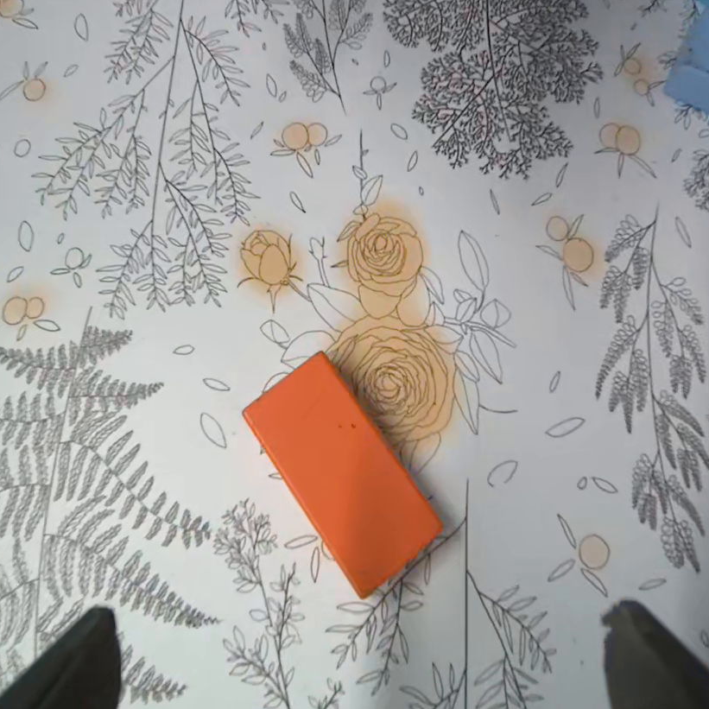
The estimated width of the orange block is 1.1 inches.
